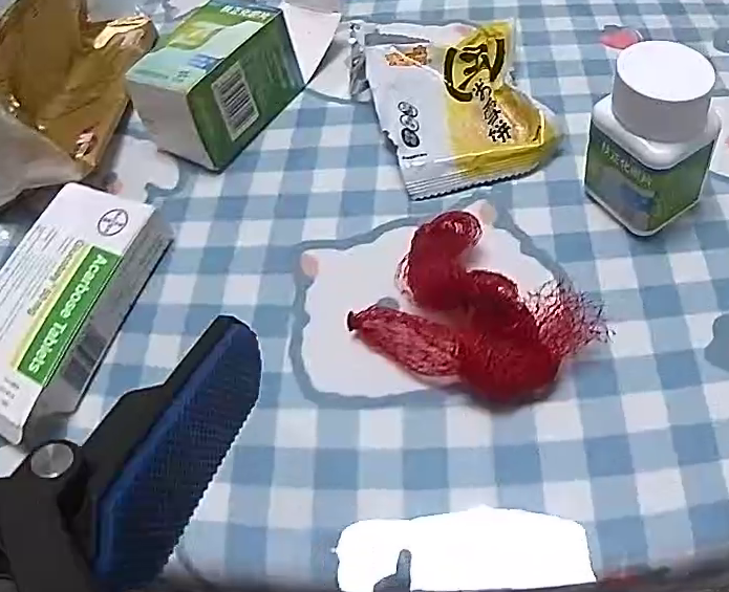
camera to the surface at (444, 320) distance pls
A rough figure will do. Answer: It's 23cm away.
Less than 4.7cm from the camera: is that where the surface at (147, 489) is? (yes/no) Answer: no
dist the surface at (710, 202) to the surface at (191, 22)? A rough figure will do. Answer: Looks like 27cm.
